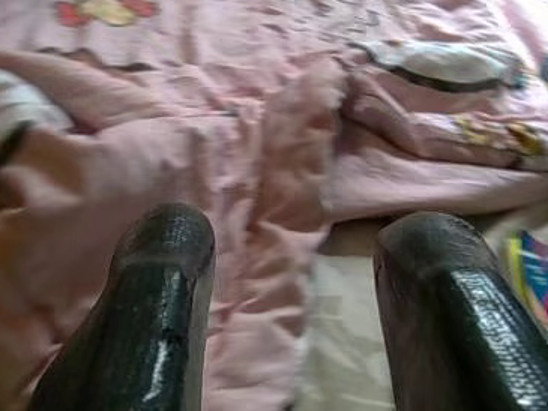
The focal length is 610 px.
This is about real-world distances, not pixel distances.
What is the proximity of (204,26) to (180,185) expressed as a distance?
0.342m

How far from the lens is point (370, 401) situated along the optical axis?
1.163 ft

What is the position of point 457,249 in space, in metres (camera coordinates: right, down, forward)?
(0.024, 0.006, 0.082)

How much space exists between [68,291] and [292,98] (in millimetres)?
214

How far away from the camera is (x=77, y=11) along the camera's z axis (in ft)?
2.128

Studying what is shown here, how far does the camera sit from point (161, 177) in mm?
368

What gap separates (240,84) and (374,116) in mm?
122

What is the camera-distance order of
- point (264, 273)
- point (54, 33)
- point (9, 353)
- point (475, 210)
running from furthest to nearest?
point (54, 33) → point (475, 210) → point (264, 273) → point (9, 353)

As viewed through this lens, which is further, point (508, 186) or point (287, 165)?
point (508, 186)

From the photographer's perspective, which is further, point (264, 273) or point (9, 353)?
point (264, 273)

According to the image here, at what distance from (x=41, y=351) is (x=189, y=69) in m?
0.310

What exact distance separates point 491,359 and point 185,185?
33.9 centimetres

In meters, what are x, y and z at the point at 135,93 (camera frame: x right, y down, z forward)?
(-0.108, -0.087, 0.470)

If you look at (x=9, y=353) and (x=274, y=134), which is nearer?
(x=9, y=353)

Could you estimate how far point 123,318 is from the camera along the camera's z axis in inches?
2.54

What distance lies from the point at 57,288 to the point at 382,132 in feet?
0.967

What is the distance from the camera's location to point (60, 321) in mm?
324

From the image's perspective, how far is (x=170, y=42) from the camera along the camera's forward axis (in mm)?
627

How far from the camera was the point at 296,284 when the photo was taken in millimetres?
382

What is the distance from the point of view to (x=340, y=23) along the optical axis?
29.51 inches

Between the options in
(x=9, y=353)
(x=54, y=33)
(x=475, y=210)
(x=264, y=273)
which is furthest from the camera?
(x=54, y=33)

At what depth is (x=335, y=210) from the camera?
1.468 ft

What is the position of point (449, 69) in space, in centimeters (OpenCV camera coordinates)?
(16.3, -12.6, 57.1)
